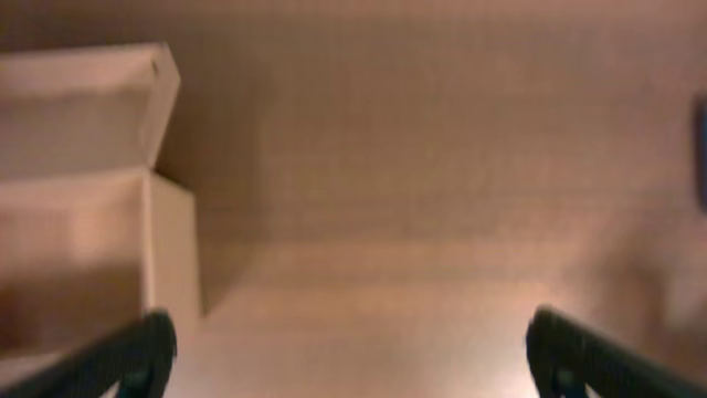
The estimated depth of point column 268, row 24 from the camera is 43.5 centimetres.
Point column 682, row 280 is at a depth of 40.6 centimetres.
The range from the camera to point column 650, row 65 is 45.5 centimetres.
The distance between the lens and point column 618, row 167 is 42.7 centimetres.
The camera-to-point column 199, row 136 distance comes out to 40.3 centimetres.
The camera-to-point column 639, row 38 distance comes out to 46.1 centimetres.
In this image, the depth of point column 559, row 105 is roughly 43.7 centimetres.
